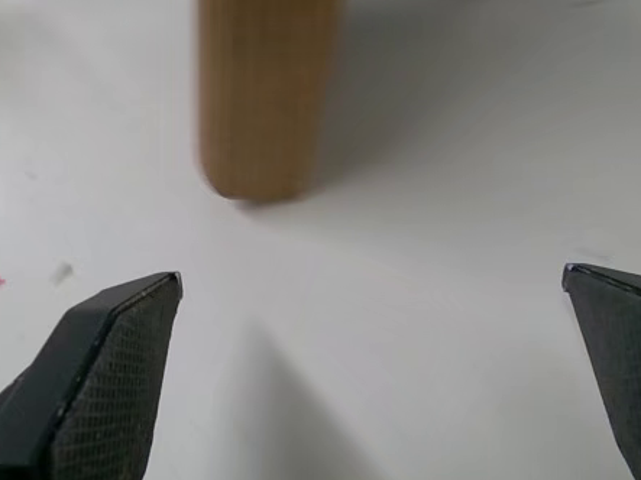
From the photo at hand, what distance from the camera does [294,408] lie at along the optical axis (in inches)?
4.76

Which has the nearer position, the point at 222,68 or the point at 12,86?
the point at 222,68

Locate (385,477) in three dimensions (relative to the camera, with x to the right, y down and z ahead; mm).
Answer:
(12, 45, 109)

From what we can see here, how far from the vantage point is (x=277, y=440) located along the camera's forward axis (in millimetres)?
118

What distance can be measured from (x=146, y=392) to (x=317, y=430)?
0.150 feet

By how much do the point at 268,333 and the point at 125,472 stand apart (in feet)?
0.195

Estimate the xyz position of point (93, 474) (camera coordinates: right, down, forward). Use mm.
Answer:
(-26, 27, 65)

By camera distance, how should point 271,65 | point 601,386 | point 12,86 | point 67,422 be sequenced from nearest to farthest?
point 67,422 < point 601,386 < point 271,65 < point 12,86

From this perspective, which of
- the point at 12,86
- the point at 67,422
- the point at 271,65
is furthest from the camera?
the point at 12,86

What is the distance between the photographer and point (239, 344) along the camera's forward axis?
130 mm

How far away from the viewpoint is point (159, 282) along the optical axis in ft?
0.308

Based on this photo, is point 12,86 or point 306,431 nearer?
point 306,431

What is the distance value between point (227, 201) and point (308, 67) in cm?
4.6

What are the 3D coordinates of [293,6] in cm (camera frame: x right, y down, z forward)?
(-0.6, -4.8, 11.6)

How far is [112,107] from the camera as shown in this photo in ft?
0.609

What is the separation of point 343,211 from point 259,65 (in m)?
0.042

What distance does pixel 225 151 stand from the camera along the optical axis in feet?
0.459

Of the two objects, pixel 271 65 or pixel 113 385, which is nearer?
pixel 113 385

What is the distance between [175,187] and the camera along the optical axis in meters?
0.161

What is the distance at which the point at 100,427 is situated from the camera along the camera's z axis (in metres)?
0.067

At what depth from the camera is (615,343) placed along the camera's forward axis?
8.6 cm

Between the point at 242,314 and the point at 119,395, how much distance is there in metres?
0.062

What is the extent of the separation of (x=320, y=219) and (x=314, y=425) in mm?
51
